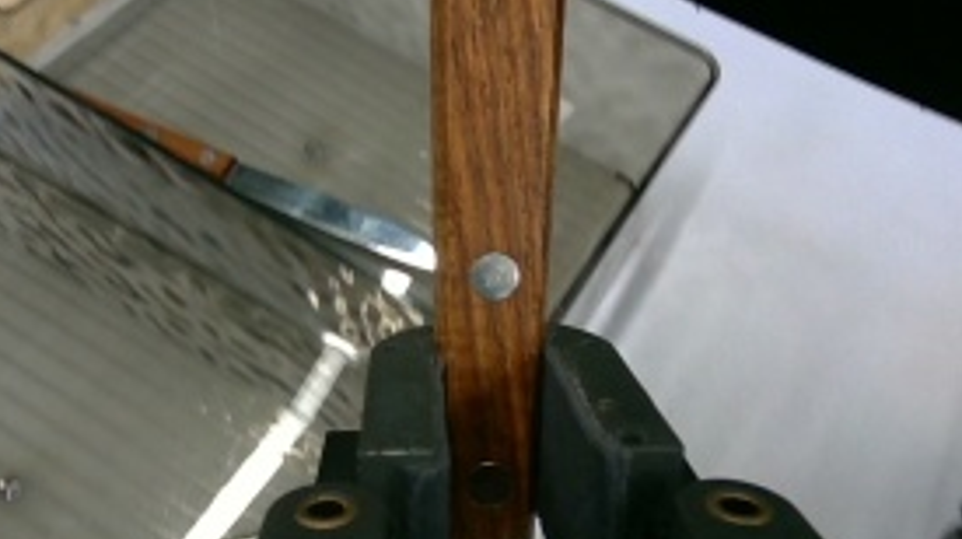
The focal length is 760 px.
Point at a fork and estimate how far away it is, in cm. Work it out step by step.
Position in the image: (491, 180)
Opposite edges: (435, 323), (543, 323)
Size in pixels = 543 - 435 = 108 px
Real size ≈ 1.2 cm
Distance = focal length · real size / size in pixels = 760 · 1.2 / 108 = 8.4 cm
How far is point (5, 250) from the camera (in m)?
0.300
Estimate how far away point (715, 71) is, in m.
0.275
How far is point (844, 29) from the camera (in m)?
0.911
